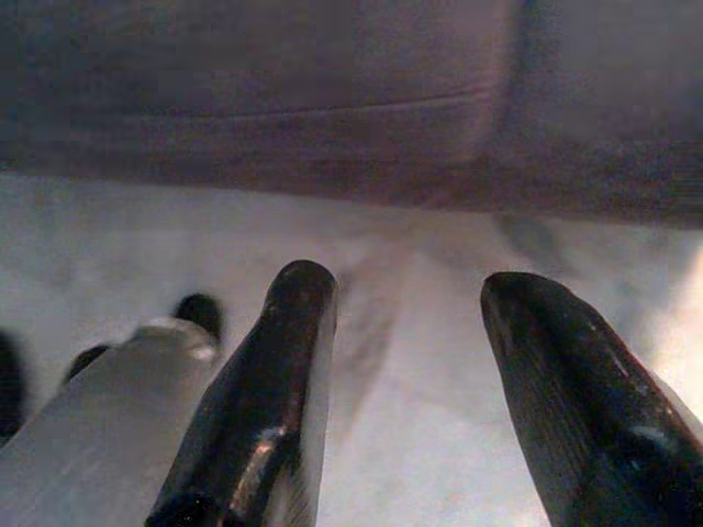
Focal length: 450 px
Input: Depth estimate for the spot at (298, 264), please.
A) 94mm
B) 340mm
C) 179mm
D) 49mm
Output: A)
Input: what is distance of the spot at (322, 43) to the camera
A) 776mm
B) 326mm
C) 503mm
D) 211mm
Output: D)
Input: camera to the spot at (81, 271) distance pls
A) 600mm
B) 1057mm
Output: A)
Input: What depth would a depth sensor at the camera report for the spot at (522, 289)?
A) 82mm
B) 44mm
Output: A)
Input: The spot at (298, 264) from the spot at (522, 289), distance?
A) 90mm
B) 45mm
Output: B)
Input: If I drew a straight line from the spot at (81, 271) to the spot at (182, 21), how long would it be?
A) 118mm
B) 506mm
C) 245mm
D) 57mm
Output: B)
Input: Give me the depth of the spot at (459, 472).
A) 616mm
B) 434mm
C) 874mm
D) 1240mm
Output: A)
Input: what is distance of the spot at (182, 21) to the camera
A) 202mm
B) 427mm
C) 902mm
Output: A)
